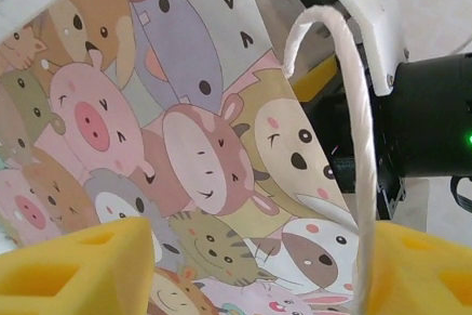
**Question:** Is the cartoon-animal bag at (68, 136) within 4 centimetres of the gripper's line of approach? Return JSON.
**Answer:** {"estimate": false}

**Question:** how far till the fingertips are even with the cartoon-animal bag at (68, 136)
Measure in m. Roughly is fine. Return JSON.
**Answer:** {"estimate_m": 0.10}

